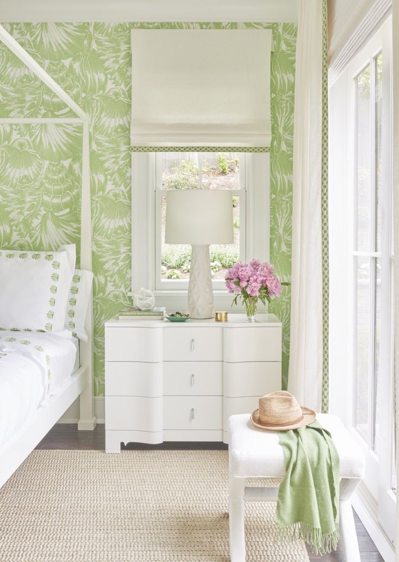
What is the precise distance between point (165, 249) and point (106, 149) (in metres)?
0.75

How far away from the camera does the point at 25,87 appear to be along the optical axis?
348 centimetres

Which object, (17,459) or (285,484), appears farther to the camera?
(17,459)

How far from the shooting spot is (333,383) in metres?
2.98

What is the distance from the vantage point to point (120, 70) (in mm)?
3479

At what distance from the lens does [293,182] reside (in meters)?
3.09

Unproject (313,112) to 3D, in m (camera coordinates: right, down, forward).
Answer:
(0.55, -0.81, 2.57)

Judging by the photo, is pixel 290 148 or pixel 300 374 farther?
pixel 290 148

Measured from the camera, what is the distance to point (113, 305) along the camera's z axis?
356 cm

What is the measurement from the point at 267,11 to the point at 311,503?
2937 mm

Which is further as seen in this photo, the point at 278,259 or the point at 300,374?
the point at 278,259

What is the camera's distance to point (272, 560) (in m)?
1.98

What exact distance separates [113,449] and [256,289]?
47.7 inches

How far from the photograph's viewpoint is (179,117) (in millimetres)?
3410

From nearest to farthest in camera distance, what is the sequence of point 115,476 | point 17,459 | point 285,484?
point 285,484
point 17,459
point 115,476

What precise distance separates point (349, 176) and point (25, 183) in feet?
6.75

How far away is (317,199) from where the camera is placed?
256 cm

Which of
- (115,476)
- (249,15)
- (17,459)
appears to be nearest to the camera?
(17,459)

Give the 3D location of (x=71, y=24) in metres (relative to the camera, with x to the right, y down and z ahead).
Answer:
(-0.82, -1.66, 3.46)

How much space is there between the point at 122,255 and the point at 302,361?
1.45m

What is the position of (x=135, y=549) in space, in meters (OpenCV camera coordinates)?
(-0.24, 1.03, 2.04)

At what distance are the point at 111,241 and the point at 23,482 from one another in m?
1.56

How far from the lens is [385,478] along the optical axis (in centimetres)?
215
